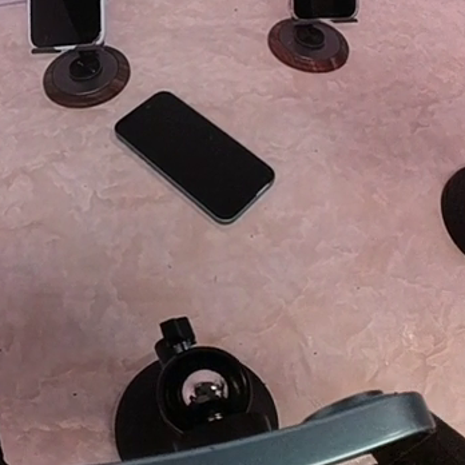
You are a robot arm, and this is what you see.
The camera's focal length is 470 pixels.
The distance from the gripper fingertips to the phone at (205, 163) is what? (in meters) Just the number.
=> 0.330
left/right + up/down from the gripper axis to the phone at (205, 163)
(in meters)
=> right by 0.016 / down by 0.065
